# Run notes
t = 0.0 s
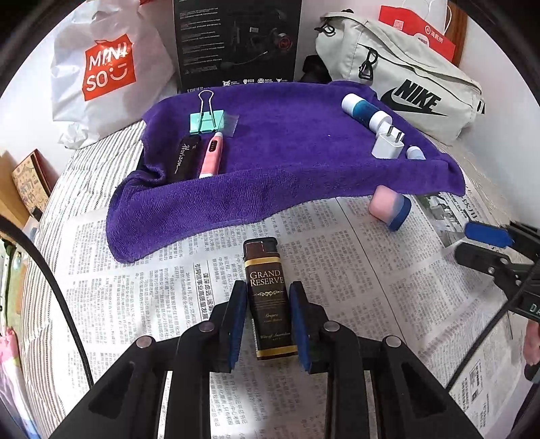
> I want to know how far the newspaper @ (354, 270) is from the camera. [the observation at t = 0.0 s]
136 mm from the camera.
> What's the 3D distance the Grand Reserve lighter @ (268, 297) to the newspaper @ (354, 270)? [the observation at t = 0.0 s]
Straight line: 67 mm.
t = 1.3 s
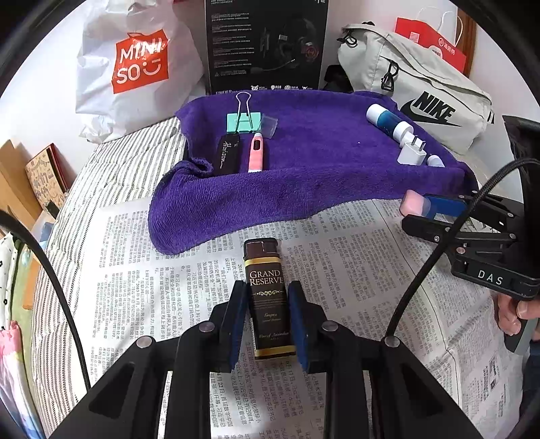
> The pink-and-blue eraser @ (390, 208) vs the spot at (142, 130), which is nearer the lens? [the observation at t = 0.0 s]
Should be the pink-and-blue eraser @ (390, 208).
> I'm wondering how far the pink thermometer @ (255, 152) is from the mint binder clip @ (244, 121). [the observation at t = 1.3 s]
roughly 79 mm
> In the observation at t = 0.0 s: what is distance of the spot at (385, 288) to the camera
The depth is 128 mm.
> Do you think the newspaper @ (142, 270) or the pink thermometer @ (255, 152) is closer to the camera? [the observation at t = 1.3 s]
The newspaper, it seems.
